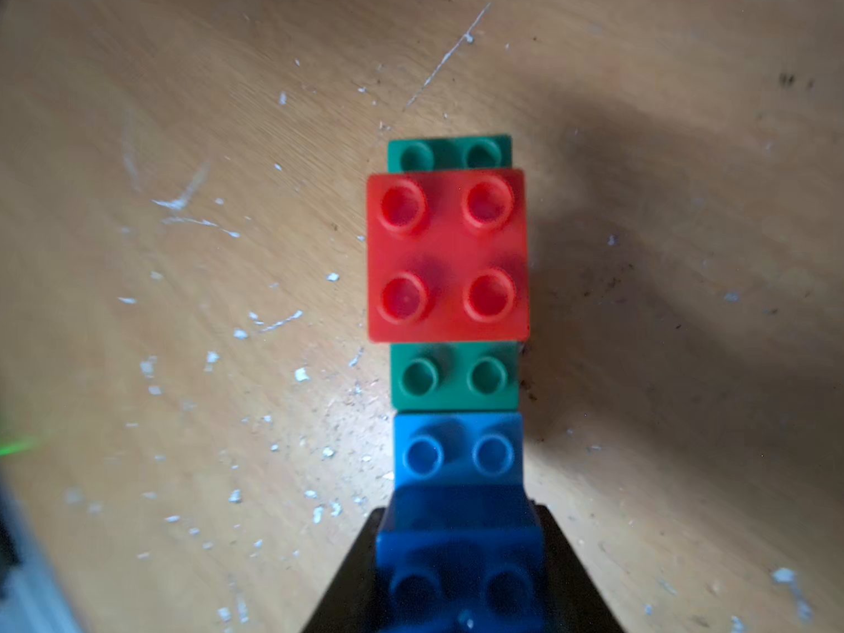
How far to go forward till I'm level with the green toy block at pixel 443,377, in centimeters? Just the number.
0.8

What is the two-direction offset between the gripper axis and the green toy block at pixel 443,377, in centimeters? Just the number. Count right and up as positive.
-0.1, 3.8

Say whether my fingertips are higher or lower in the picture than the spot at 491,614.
higher

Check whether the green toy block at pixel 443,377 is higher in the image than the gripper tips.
yes

